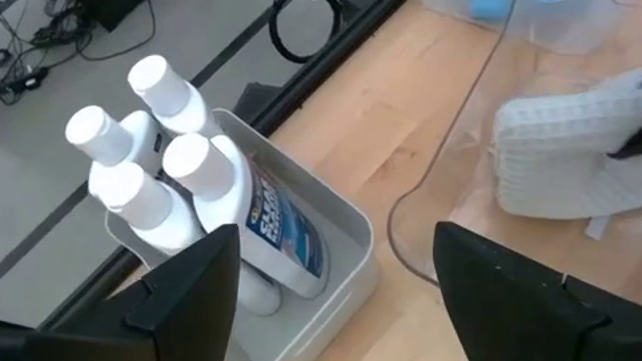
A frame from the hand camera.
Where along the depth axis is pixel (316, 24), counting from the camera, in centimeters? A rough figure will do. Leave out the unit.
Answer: 164
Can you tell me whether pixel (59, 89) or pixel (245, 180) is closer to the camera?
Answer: pixel (245, 180)
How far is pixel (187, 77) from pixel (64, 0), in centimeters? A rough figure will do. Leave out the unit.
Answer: 111
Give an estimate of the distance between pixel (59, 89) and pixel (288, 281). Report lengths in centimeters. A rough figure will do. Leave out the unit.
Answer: 220
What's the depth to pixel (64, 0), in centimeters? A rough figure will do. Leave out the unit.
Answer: 223
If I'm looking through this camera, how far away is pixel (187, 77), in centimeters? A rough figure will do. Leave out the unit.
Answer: 177
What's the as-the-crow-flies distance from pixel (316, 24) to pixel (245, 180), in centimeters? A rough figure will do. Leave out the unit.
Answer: 153
